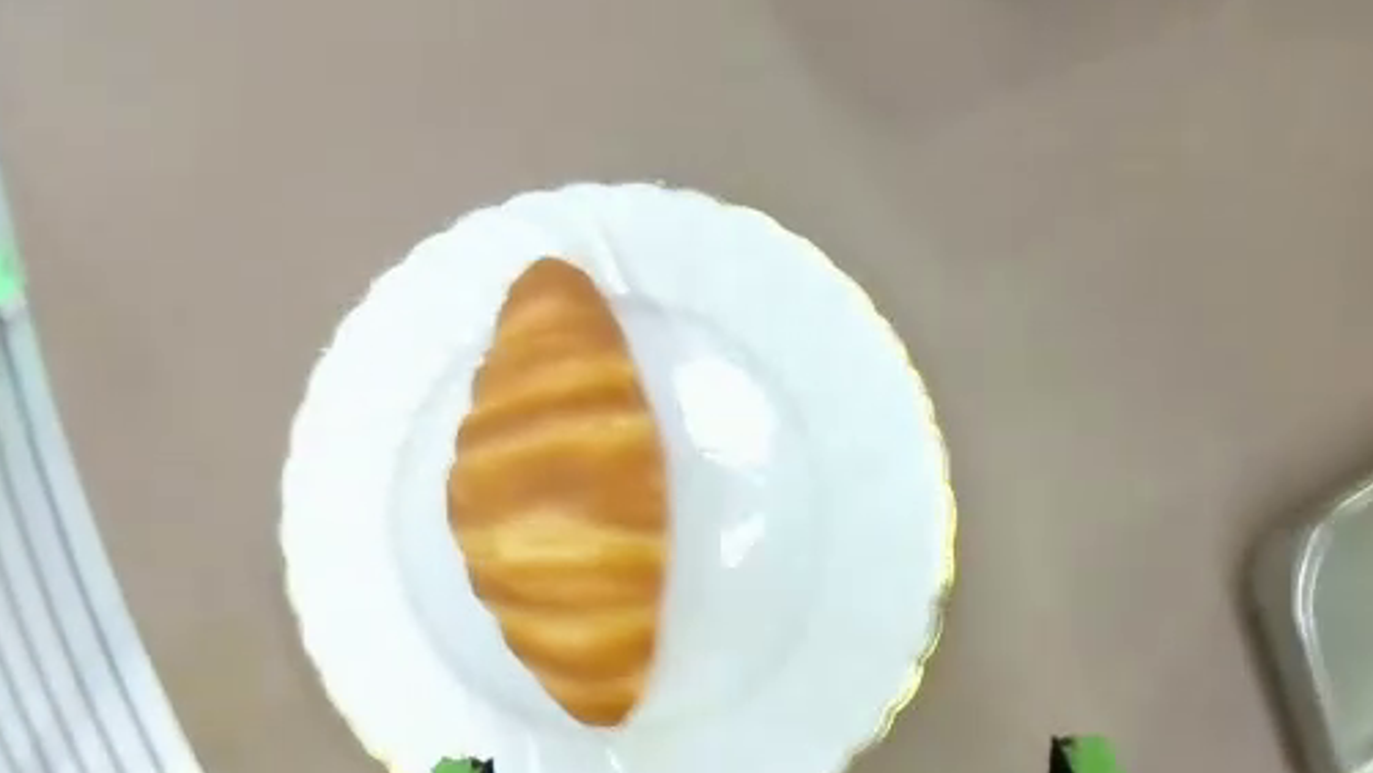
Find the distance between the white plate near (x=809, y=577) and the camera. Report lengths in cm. 32.0 cm.
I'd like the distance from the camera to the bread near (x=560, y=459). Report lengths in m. It's about 0.285 m away.
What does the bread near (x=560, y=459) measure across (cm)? Approximately 6.7 cm.
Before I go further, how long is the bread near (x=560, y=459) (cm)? About 13.7 cm, I think.
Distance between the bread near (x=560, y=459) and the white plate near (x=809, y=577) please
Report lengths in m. Around 0.091 m, point to point.
